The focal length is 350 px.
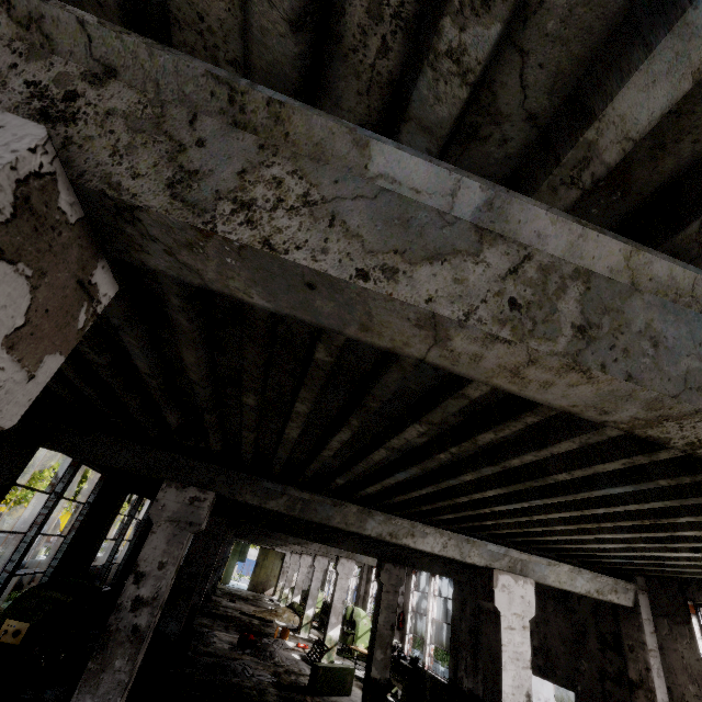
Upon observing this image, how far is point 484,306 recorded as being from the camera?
1042mm

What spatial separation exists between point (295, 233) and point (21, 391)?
85 cm

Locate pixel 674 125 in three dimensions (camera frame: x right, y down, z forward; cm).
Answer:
(104, -72, 112)

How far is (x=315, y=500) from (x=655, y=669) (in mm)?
6875

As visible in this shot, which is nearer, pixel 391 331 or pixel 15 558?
pixel 391 331

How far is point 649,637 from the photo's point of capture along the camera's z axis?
659 cm

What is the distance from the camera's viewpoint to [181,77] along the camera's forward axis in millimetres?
948

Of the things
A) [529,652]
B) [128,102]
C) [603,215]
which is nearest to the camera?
[128,102]

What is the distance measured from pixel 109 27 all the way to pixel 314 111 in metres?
0.56

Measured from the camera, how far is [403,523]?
6.38m

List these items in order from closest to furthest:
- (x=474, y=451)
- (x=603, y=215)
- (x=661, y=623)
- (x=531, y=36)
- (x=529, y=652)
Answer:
(x=531, y=36) < (x=603, y=215) < (x=474, y=451) < (x=529, y=652) < (x=661, y=623)

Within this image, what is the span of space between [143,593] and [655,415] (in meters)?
6.38

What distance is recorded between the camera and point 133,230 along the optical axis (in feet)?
3.27

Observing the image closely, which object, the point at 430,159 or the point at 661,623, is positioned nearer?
the point at 430,159

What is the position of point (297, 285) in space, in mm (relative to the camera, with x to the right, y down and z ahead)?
(-158, -194, 1044)

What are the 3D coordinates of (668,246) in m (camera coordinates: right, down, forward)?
(1.16, -0.38, 1.29)

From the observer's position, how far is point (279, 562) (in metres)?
36.6

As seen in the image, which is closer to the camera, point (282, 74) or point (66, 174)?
point (66, 174)

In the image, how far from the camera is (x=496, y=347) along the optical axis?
1085 mm

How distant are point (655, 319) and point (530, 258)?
1.55ft

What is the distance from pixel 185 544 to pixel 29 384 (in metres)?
5.72

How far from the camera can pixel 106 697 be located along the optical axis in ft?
14.5

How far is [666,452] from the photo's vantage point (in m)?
2.58
